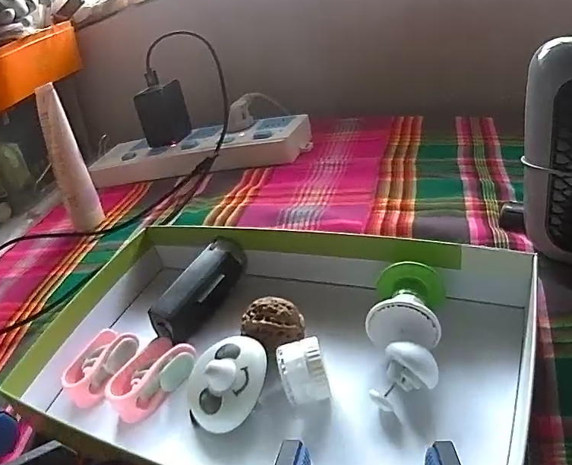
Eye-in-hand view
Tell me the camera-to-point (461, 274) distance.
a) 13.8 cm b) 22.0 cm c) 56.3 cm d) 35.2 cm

b

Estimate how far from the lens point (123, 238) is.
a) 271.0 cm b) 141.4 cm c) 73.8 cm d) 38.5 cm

d

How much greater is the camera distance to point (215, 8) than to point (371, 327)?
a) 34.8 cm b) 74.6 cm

a

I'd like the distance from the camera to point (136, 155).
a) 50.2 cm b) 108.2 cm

a

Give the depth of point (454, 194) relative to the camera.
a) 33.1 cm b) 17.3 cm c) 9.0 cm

a

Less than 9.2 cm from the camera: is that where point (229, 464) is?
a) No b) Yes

a

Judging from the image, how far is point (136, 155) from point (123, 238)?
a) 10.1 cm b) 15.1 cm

b

